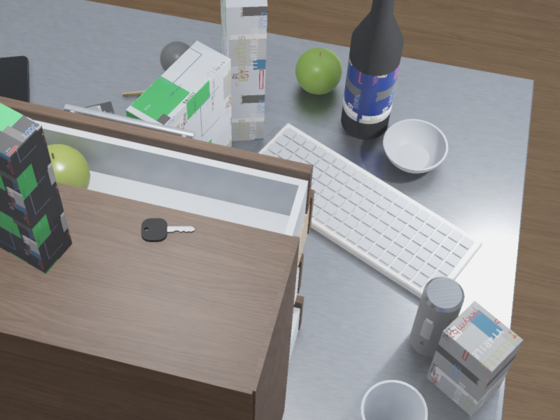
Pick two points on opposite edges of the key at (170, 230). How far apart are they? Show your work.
Actual size ≈ 5.1 cm
Opposite edges: (141, 230), (194, 230)
Apparent size = 194 - 141 = 53 px
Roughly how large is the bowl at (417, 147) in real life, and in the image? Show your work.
Actual size ≈ 9.3 cm
Opposite edges: (394, 124), (436, 166)
Apparent size = sqrt((436 - 394)^2 + (166 - 124)^2) = 59 px
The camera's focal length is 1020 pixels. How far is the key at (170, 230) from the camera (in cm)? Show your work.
Depth = focal length * actual size / apparent size = 1020 * 5.1 / 53 = 98.2 cm
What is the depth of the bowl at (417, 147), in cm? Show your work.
Depth = focal length * actual size / apparent size = 1020 * 9.3 / 59 = 160.8 cm
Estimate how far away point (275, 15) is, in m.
2.704
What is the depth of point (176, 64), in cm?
141.2
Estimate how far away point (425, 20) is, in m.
2.712
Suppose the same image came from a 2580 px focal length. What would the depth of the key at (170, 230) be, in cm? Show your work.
Depth = focal length * actual size / apparent size = 2580 * 5.1 / 53 = 248.3 cm
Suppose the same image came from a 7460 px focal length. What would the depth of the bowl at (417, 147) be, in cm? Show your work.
Depth = focal length * actual size / apparent size = 7460 * 9.3 / 59 = 1175.9 cm
